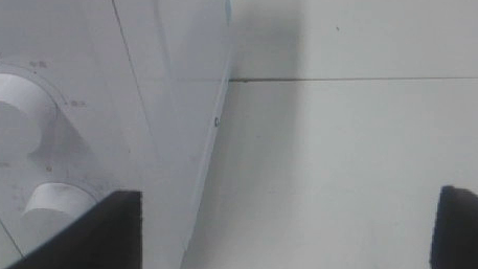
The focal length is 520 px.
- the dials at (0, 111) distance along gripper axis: 12.0 centimetres.
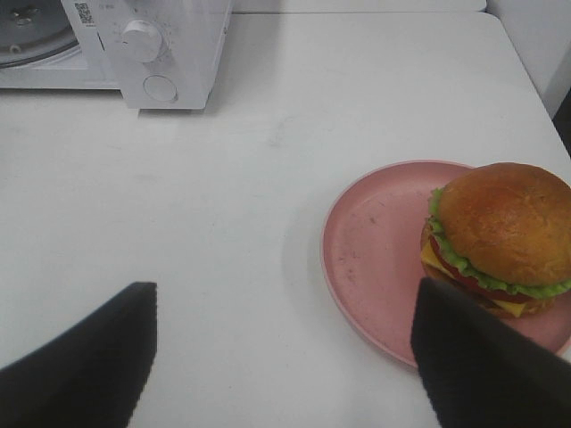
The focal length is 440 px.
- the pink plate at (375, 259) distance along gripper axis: 24.5 centimetres.
